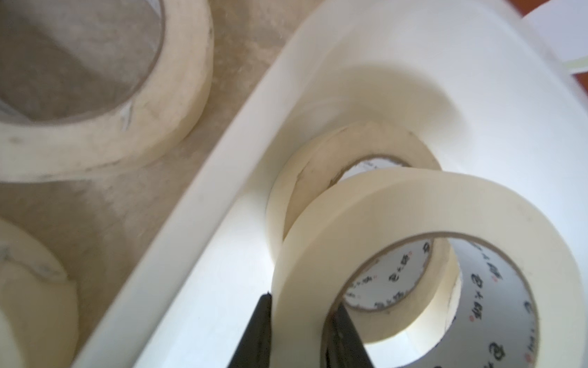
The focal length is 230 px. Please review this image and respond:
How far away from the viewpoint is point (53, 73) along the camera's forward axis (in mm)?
113

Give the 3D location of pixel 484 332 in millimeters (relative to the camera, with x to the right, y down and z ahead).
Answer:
(81, 59, 99)

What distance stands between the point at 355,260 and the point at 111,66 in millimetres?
144

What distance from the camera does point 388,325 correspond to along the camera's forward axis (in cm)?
13.5

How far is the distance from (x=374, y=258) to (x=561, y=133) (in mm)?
128

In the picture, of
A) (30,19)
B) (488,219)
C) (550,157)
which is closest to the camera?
(488,219)

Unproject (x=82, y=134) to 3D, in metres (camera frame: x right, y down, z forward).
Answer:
(-0.077, -0.017, 0.088)

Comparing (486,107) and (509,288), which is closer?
(509,288)

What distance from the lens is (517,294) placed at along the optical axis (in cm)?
8.3

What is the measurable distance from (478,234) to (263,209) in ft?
0.339

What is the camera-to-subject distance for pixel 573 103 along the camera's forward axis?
0.332 feet

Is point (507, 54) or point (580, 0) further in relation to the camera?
point (580, 0)

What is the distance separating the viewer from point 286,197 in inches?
4.59

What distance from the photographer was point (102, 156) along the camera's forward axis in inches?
3.57

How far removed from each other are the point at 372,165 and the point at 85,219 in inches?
5.78

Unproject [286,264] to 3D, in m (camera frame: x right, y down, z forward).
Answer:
(-0.002, 0.025, 0.079)

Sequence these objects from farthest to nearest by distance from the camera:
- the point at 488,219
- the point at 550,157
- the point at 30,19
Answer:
1. the point at 550,157
2. the point at 30,19
3. the point at 488,219

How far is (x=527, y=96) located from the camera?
10.5 cm

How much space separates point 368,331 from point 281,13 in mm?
185

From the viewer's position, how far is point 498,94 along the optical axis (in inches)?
4.27

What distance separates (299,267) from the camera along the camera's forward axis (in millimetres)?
73

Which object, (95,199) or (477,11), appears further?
(95,199)

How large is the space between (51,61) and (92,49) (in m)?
0.018
